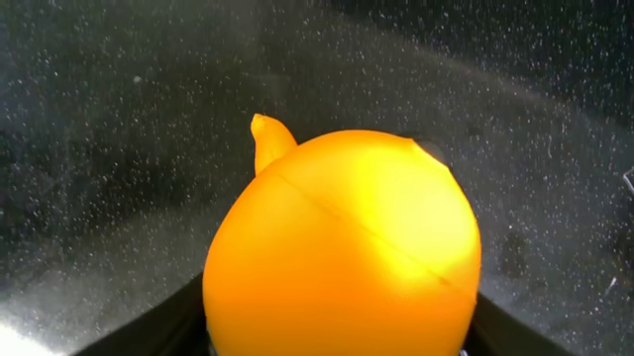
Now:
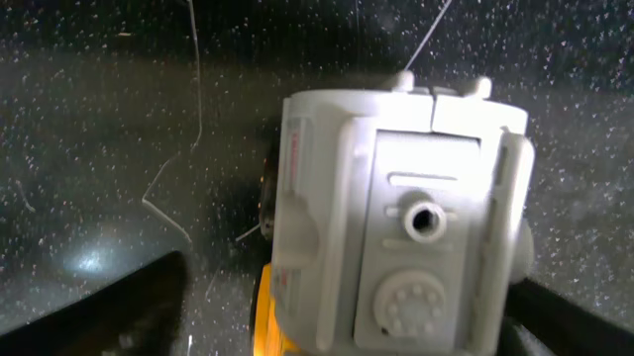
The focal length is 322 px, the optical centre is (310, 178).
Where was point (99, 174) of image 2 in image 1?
[608, 154]
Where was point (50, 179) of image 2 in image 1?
[576, 147]
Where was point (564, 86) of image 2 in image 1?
out of view
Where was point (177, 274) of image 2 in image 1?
on the gripper
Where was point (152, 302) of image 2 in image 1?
on the gripper
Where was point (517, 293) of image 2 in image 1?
on the gripper
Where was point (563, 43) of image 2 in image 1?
out of view
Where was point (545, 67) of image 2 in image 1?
out of view
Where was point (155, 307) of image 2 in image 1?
on the gripper
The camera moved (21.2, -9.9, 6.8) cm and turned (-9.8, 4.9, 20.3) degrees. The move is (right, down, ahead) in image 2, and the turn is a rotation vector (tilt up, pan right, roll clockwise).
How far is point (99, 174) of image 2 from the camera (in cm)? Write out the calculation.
Match in image 1: (608, 154)
Lens distortion: small
Corrected for the turn = (608, 154) rotated by (9.8, -4.9, -20.3) degrees = (540, 5)
Shift in x = 540 − 99 = 441 px
Pixels from centre = 540 − 310 = 230 px
Depth = (focal length × move right − pixels from centre × move ahead) ÷ shift = (322 × 21.2 − 230 × 6.8) ÷ 441 = (6826.4 − 1564) ÷ 441 = 5262.4 ÷ 441 = 11.9 cm
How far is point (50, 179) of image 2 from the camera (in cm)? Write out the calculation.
Match in image 1: (576, 147)
Lens distortion: small
Corrected for the turn = (576, 147) rotated by (9.8, -4.9, -20.3) degrees = (510, 8)
Shift in x = 510 − 50 = 460 px
Pixels from centre = 510 − 310 = 200 px
Depth = (focal length × move right − pixels from centre × move ahead) ÷ shift = (322 × 21.2 − 200 × 6.8) ÷ 460 = (6826.4 − 1360) ÷ 460 = 5466.4 ÷ 460 = 11.9 cm
